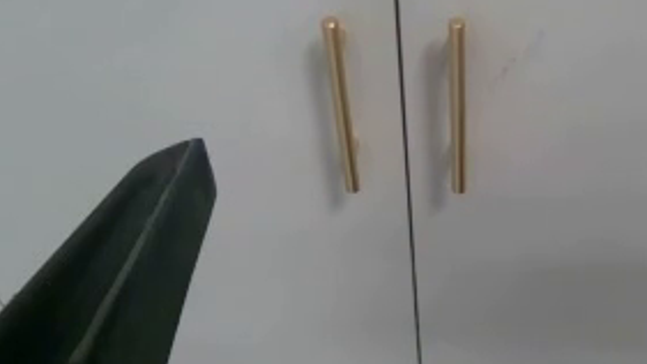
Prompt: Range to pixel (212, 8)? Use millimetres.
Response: 529 mm.

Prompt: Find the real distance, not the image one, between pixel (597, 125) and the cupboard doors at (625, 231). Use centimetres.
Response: 12.8 cm.

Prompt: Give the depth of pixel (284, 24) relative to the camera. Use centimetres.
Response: 53.2 cm.

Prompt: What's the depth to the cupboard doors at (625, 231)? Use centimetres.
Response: 63.8 cm.

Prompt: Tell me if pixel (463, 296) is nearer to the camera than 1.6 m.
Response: Yep.

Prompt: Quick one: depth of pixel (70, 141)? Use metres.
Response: 0.633 m.

